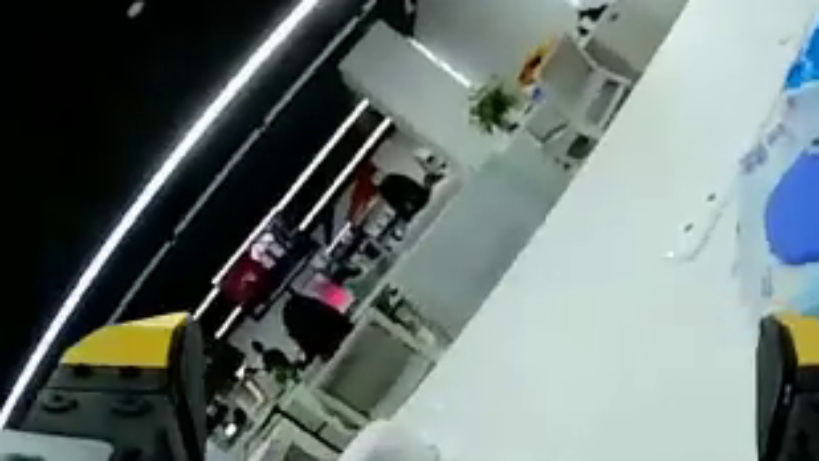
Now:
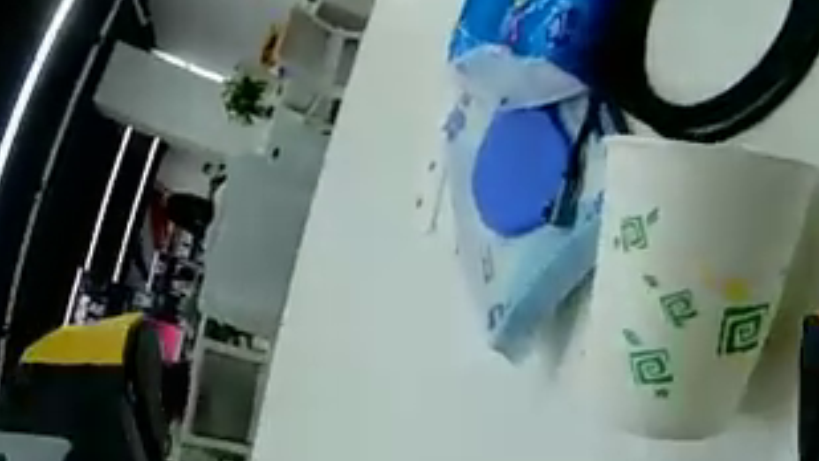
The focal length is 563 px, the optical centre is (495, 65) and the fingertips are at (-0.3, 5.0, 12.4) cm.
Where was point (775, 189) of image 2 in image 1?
out of view
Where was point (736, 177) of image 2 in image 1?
out of view
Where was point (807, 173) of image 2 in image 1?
out of view
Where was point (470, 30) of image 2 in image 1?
[814, 64]
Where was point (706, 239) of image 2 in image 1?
out of view
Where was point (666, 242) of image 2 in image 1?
out of view
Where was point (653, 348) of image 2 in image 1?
out of view
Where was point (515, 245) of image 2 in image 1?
[799, 270]
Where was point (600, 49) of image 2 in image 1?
out of view
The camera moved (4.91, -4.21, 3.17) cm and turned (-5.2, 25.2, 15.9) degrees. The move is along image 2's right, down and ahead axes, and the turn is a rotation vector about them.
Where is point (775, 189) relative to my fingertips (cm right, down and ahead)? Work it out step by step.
In image 1: out of view, so can't triangulate
Depth ~ 13.0 cm
Right of the camera ~ 7.2 cm
Down from the camera ~ 3.2 cm
From the fingertips = (right, down, depth) - fingertips = (7.2, 3.2, 13.0) - (-0.3, 5.0, 12.4) = (7.5, -1.8, 0.6) cm
If I closed now, would that point be between the fingertips? no
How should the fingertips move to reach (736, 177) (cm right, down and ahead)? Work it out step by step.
In image 1: out of view, so can't triangulate
Depth ~ 13.1 cm
Right of the camera ~ 6.1 cm
Down from the camera ~ 2.8 cm
From the fingertips = (right, down, depth) - fingertips = (6.1, 2.8, 13.1) - (-0.3, 5.0, 12.4) = (6.4, -2.2, 0.7) cm
If I closed now, would that point be between the fingertips? no
